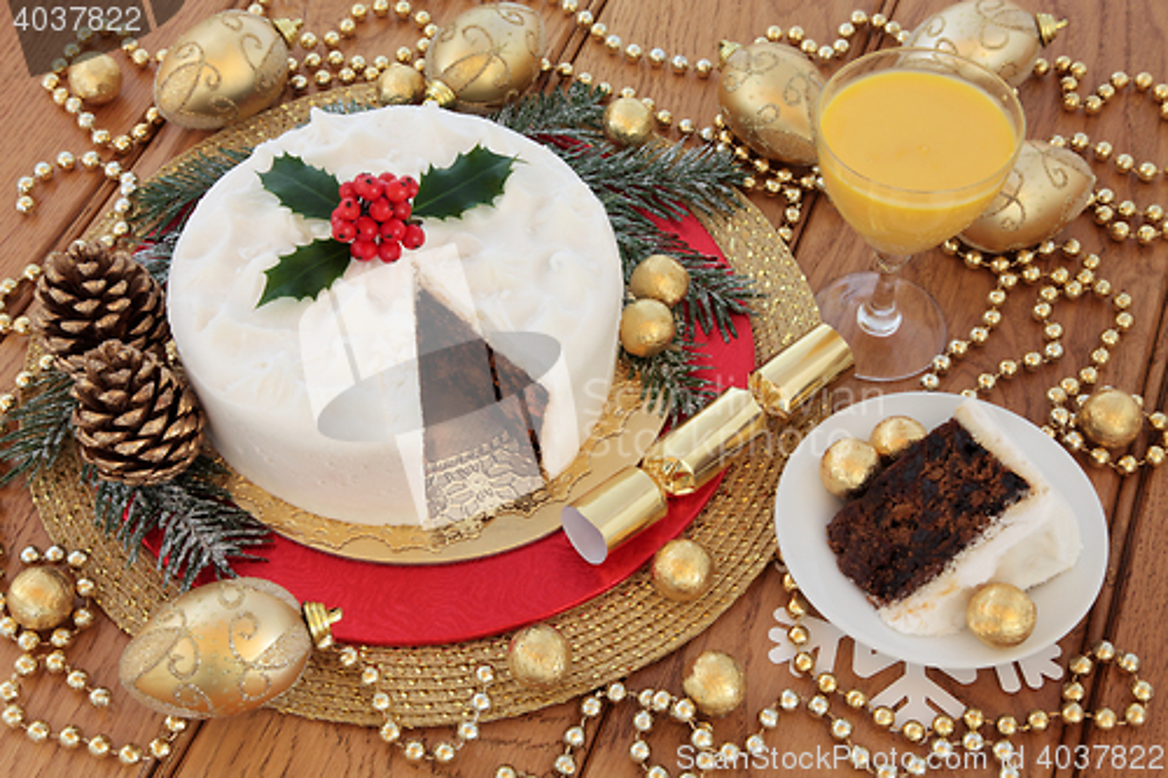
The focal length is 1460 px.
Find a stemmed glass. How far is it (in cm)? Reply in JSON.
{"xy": [907, 188], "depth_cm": 62.4}
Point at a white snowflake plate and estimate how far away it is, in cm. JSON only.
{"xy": [849, 596], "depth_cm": 61.0}
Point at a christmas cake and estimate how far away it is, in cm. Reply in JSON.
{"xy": [402, 332], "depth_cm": 62.4}
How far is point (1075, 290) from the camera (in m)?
0.721
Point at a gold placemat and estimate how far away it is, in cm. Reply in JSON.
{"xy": [585, 627], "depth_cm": 63.5}
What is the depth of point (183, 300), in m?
0.629
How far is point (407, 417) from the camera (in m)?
0.615
